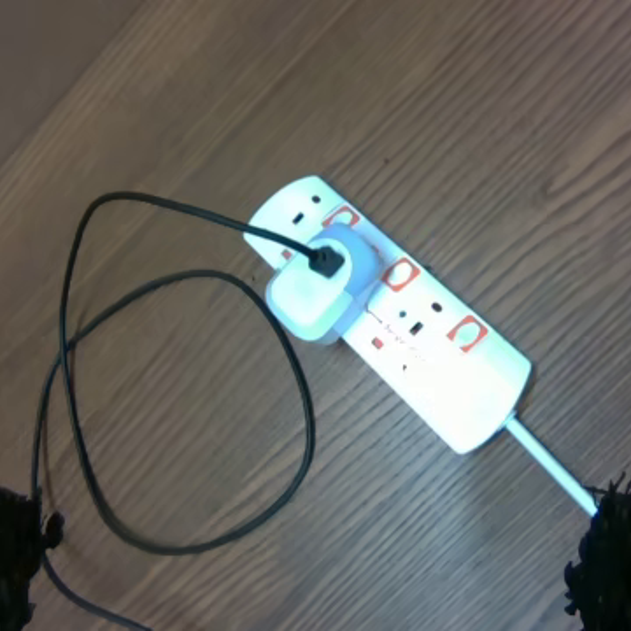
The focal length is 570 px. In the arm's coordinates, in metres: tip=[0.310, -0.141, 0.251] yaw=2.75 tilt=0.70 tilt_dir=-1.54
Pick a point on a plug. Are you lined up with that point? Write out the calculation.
Plug: pixel (319, 288)
Spot straight below the gripper: (457, 456)
Offset right in the picture ≈ -0.070 m
Offset up in the picture ≈ 0.093 m
Picture right, in the arm's axes = (cos(yaw), sin(yaw)) = (cos(2.75), sin(2.75)) = (-0.924, 0.382)
Picture up, in the arm's axes = (-sin(yaw), cos(yaw)) = (-0.382, -0.924)
Move = offset right × picture right + offset up × picture up = -0.070 × (-0.924, 0.382) + 0.093 × (-0.382, -0.924) = (0.029, -0.113) m
Target = tip + move = (0.310, -0.141) + (0.029, -0.113) = (0.339, -0.254) m
Distance to move = √(0.029² + (-0.113)²) = 0.117 m
Lined up (within 0.02 m)? 0.117 ≥ 0.02, so no
